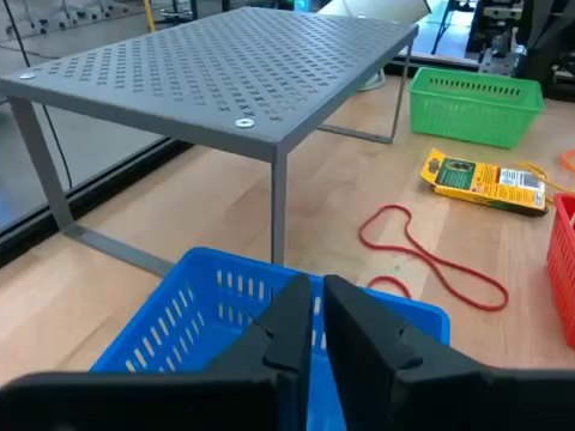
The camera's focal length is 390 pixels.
the spot at pixel column 78, row 139 depth (from camera) (centimeters):
225.8
point-to-point distance the spot at pixel column 478, row 208–the spot at pixel column 171, row 140 (centimeters):
33.7
nearest pick (the spot at pixel column 165, row 253, the spot at pixel column 171, row 140):
spot at pixel column 165, row 253
the spot at pixel column 117, row 183 ↔ the spot at pixel column 78, row 139 distance (centimeters):
218.6
more distant of the spot at pixel column 133, row 265 / the spot at pixel column 478, row 208:
spot at pixel column 478, row 208
